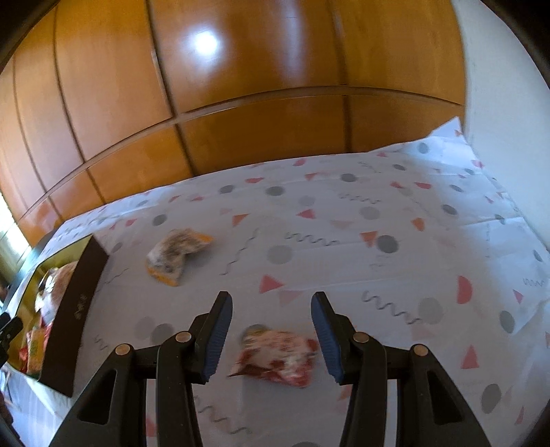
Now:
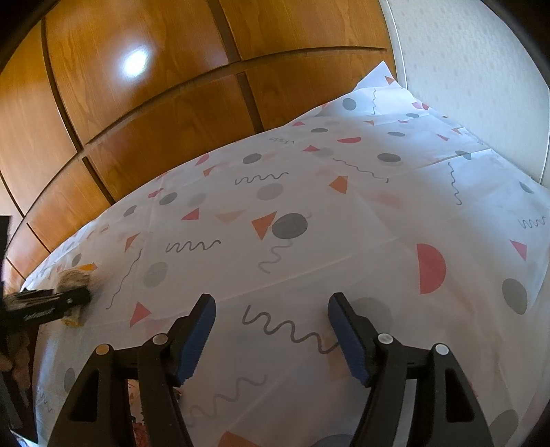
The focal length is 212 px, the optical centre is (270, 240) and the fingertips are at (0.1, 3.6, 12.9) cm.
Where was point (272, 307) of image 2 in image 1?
[381, 293]
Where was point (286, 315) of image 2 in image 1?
[389, 299]
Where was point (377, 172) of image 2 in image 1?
[441, 220]
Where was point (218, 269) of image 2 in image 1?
[341, 262]
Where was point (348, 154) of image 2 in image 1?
[422, 198]
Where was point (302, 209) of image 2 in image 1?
[395, 234]
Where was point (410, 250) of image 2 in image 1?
[455, 277]
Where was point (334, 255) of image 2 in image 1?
[415, 270]
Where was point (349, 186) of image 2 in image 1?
[425, 227]
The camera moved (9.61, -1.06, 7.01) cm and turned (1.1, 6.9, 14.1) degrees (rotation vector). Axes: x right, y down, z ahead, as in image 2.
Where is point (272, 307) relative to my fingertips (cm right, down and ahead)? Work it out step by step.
Match in image 1: (381, 293)
Lens distortion: too large to triangulate
Depth by eye ≈ 12.7 cm
Right of the camera = (x - centre x) · depth / focal length = (272 - 270) · 12.7 / 212 = 0.1 cm
Down from the camera = (y - centre y) · depth / focal length = (307 - 240) · 12.7 / 212 = 4.0 cm
Offset = (right, down, depth) - fingertips = (0.1, 4.0, 12.7) - (0.1, 3.6, 12.9) = (0.0, 0.4, -0.2) cm
Between the fingers? yes
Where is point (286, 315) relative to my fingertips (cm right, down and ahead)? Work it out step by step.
Match in image 1: (389, 299)
Lens distortion: too large to triangulate
Depth by eye ≈ 12.1 cm
Right of the camera ≈ 0.9 cm
Down from the camera ≈ 4.5 cm
Offset = (right, down, depth) - fingertips = (0.9, 4.5, 12.1) - (0.1, 3.6, 12.9) = (0.8, 0.9, -0.8) cm
Between the fingers? yes
